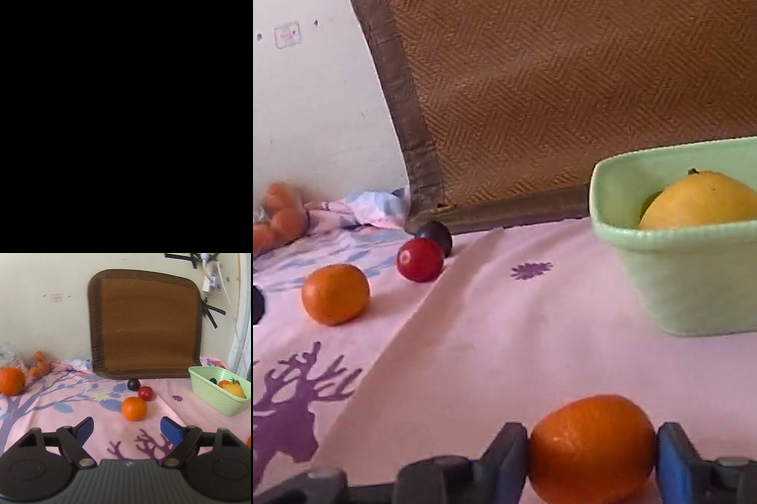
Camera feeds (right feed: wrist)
Question: What's the distance from my viewpoint to the surface at (510, 97), in metres? Leave out the unit.
Answer: 0.507

Question: What's the distance between the surface at (547, 177) and the surface at (343, 5), in metres? Leave out the unit.
Answer: 0.275

Question: Say the depth of the mandarin at (591, 453). Measure in metres. Leave out the unit.
Answer: 0.130

Question: Depth to the surface at (560, 72), please. Measure in metres. Leave out the unit.
Answer: 0.484

